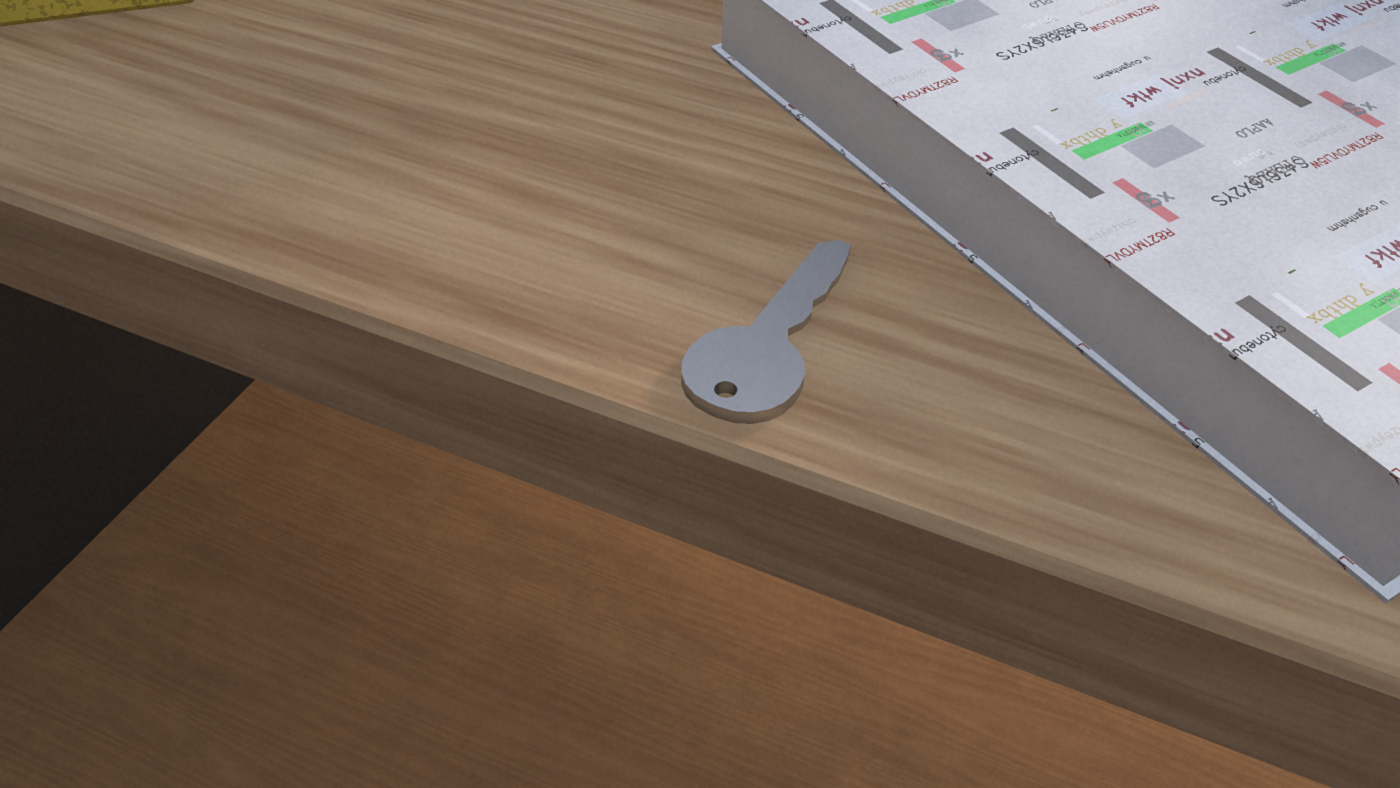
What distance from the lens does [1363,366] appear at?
0.669ft

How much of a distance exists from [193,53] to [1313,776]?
0.269m

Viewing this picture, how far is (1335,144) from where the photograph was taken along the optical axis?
24.7 centimetres

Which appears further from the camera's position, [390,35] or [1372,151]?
[390,35]

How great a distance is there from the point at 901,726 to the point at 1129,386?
0.868m

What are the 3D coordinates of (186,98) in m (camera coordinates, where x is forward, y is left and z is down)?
(0.287, 0.112, -0.064)

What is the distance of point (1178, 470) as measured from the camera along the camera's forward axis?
217mm

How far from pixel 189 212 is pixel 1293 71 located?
0.221 m

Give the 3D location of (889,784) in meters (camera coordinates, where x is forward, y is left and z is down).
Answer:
(1.015, -0.146, 0.300)

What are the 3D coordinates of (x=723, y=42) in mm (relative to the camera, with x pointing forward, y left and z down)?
(303, -5, -81)

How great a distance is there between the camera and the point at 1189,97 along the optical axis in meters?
0.257

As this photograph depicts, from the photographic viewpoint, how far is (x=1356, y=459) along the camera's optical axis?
195 mm

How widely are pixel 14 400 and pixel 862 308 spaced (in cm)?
96.8

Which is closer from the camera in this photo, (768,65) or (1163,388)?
(1163,388)

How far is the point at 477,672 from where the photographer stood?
1077 millimetres

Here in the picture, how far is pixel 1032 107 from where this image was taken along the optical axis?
25.3cm

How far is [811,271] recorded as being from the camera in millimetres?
247

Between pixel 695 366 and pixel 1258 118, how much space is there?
12.1 cm

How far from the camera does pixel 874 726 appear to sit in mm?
1050

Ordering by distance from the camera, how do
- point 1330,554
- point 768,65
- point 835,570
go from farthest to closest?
point 768,65
point 835,570
point 1330,554

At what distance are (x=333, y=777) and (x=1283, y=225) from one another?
925 millimetres

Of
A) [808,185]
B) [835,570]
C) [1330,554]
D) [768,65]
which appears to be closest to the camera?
[1330,554]
